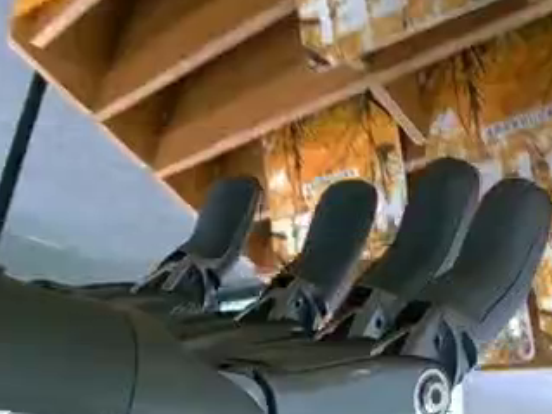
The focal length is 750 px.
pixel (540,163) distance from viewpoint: 16.2 cm
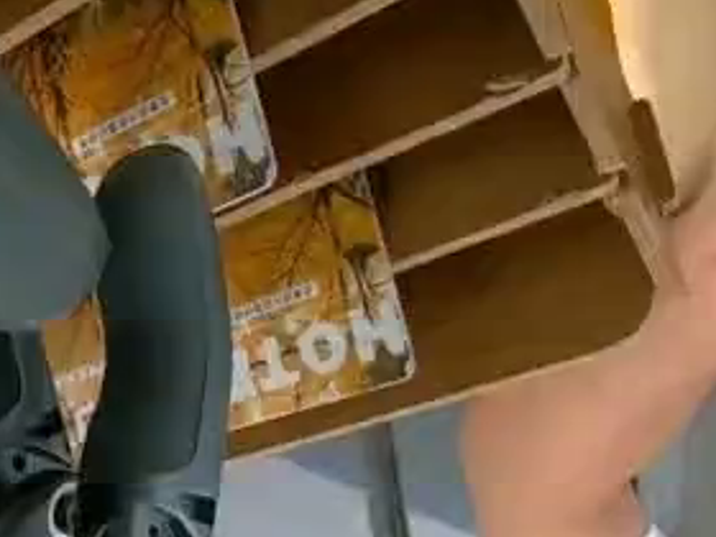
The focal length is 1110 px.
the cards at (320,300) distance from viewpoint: 22.5 cm
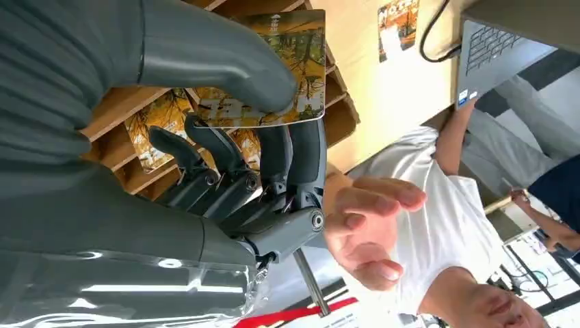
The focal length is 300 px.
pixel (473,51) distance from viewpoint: 43.4 cm
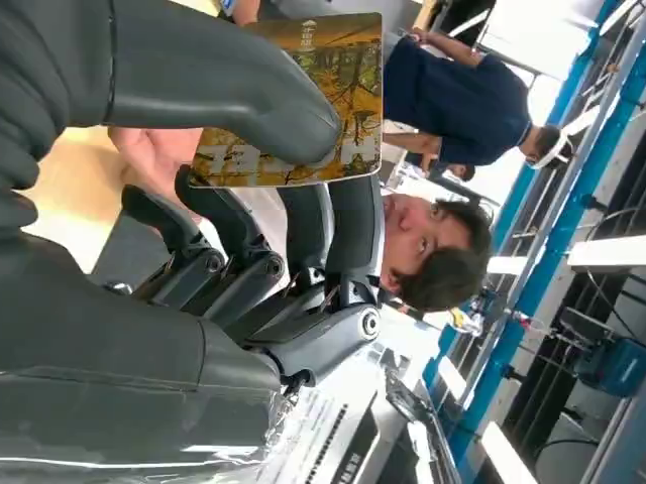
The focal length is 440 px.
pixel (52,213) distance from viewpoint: 52.9 cm
